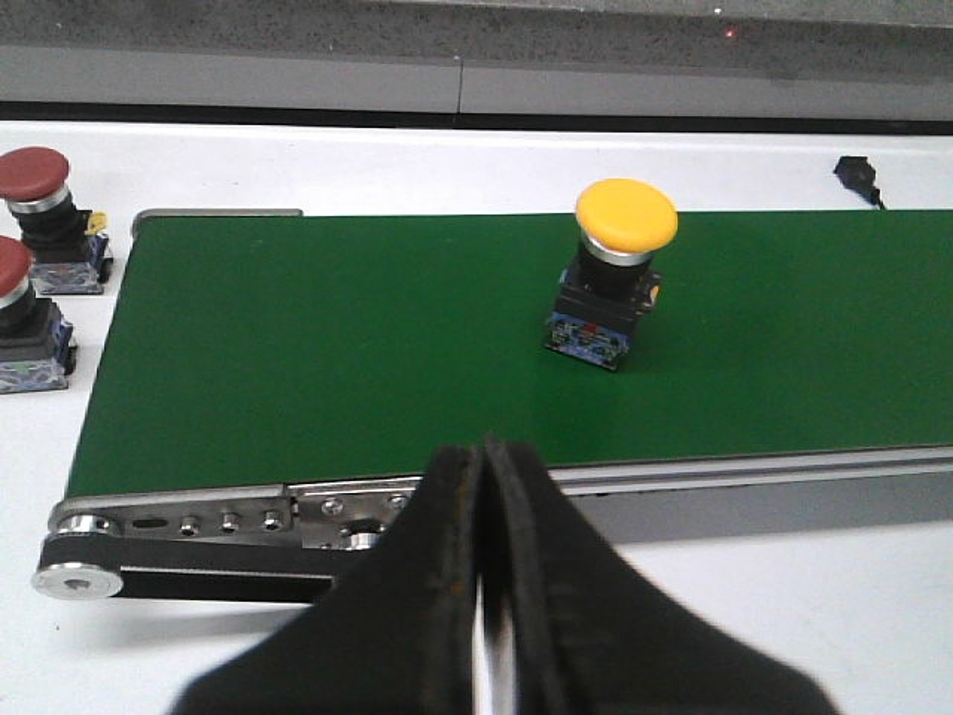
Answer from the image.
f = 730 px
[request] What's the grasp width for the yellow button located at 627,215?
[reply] 37 millimetres or so.
